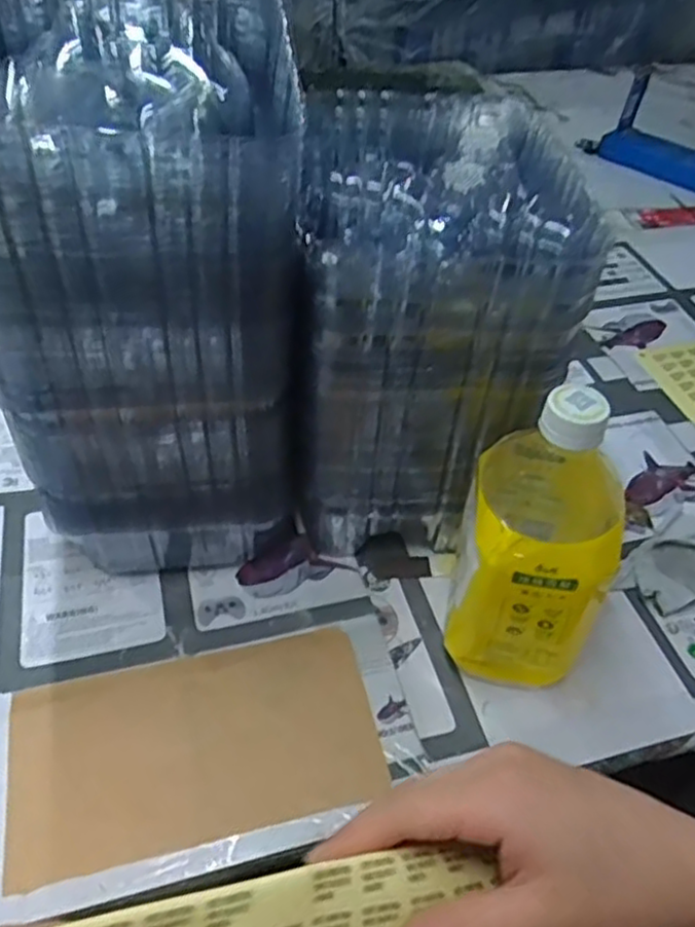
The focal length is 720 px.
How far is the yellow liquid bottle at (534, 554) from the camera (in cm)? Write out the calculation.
Endpoints: (566, 383), (516, 685)
Real size ≈ 17.9 cm
Apparent size = √((566 - 516)² + (685 - 383)²) = 306 px
Distance from the camera = focal length · real size / apparent size = 720 · 17.9 / 306 = 42.1 cm
